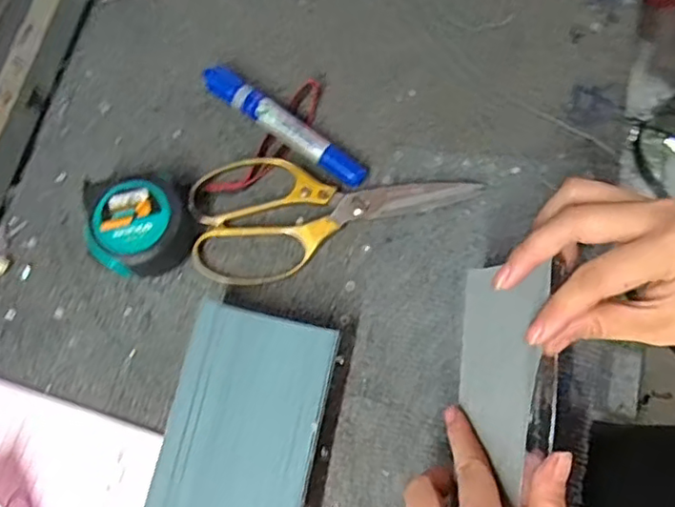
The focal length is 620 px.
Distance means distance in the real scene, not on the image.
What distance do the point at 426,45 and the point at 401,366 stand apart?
0.802 ft

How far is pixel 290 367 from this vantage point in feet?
1.19

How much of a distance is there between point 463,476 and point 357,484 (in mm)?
98

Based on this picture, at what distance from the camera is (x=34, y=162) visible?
446 millimetres

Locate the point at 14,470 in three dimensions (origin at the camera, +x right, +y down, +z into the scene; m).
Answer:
(-0.200, 0.135, 0.384)

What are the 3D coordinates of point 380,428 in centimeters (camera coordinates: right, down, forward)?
(2.7, 10.9, 38.7)

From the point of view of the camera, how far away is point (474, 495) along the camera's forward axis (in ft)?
0.95

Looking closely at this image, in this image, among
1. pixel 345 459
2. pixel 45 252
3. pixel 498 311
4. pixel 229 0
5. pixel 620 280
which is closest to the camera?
pixel 620 280

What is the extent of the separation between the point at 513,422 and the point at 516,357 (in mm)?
33

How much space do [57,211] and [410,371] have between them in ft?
0.88

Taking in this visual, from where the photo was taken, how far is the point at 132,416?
39.5cm

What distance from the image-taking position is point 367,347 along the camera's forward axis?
400 mm

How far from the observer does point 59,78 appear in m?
0.47

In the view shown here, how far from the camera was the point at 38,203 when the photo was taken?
439 millimetres

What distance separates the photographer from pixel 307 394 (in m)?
0.36

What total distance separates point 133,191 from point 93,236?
3.8cm

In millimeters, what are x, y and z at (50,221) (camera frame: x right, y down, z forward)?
(-202, -22, 435)

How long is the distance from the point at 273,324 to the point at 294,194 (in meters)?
0.10

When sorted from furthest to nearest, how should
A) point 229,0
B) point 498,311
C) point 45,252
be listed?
point 229,0 → point 45,252 → point 498,311

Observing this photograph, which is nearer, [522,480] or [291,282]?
[522,480]

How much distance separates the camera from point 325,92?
0.46 metres

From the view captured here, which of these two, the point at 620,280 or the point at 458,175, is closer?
the point at 620,280

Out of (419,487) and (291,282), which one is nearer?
(419,487)
